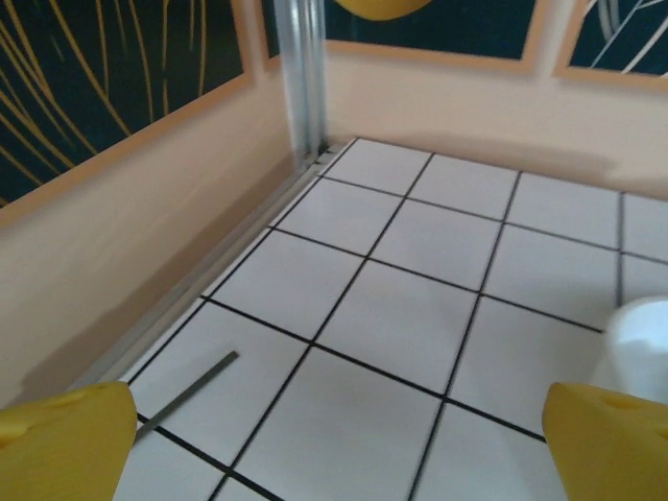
Report the depth value at the beige wall at (125, 240). (Unit: centimetres) Return JSON.
Answer:
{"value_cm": 34.3}
What distance is point (557, 460) from the camera at, in centimetres? Return JSON.
Answer:
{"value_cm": 9.1}
How far does the camera sit from point (299, 201), in centimetres? Return JSON.
Answer:
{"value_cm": 43.3}
